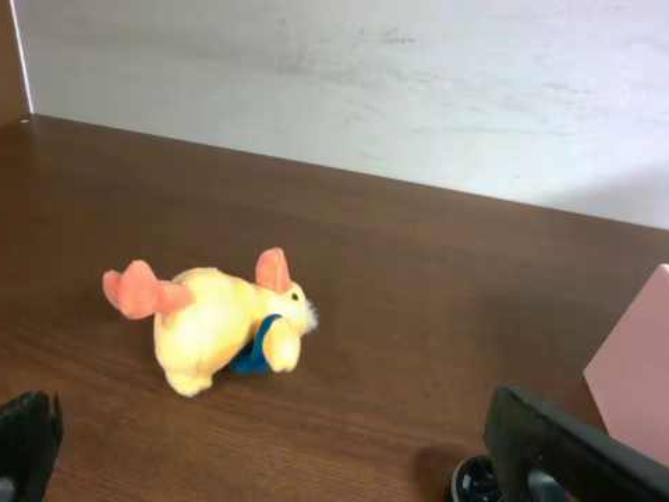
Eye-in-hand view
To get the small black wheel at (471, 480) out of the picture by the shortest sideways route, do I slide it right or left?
right
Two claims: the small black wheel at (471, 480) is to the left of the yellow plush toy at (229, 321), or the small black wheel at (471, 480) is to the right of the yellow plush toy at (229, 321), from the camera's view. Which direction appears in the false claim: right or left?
left
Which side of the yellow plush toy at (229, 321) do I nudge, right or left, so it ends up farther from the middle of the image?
right
